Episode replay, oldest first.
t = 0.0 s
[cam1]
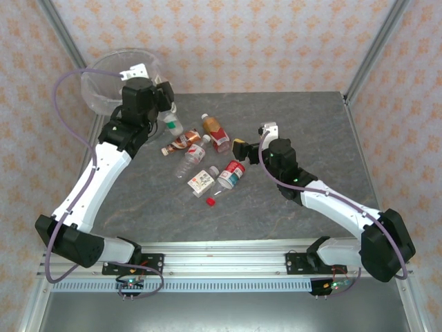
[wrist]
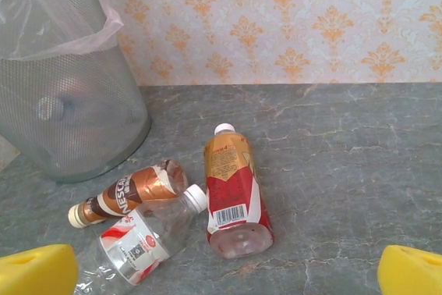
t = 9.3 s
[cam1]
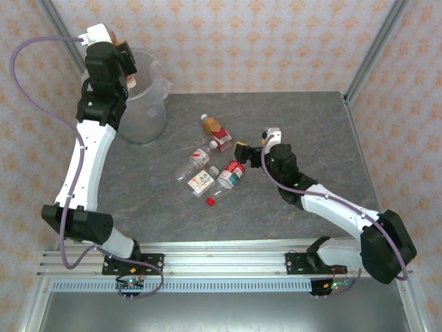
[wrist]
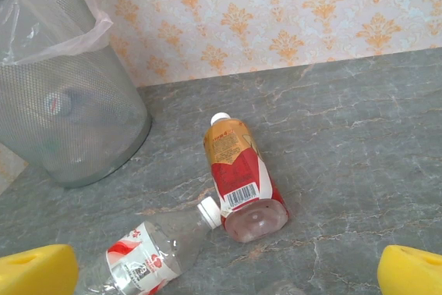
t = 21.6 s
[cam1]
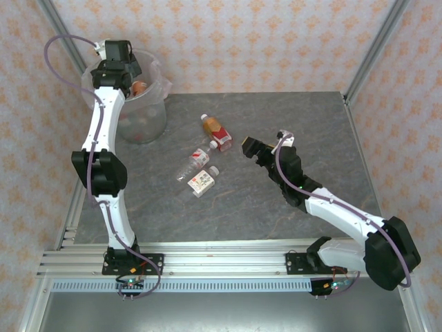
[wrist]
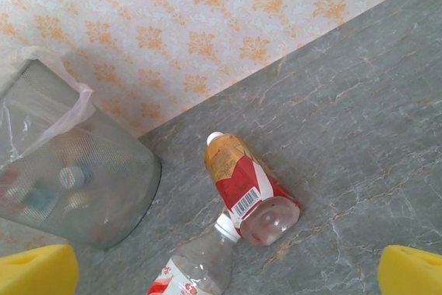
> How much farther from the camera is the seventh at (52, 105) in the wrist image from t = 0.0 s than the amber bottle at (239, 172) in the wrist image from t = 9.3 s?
4 in.
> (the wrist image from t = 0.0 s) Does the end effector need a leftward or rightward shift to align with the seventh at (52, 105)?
Left.
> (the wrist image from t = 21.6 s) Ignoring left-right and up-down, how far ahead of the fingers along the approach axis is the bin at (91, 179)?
13 in.
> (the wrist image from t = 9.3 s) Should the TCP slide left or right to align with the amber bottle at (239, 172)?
Right.
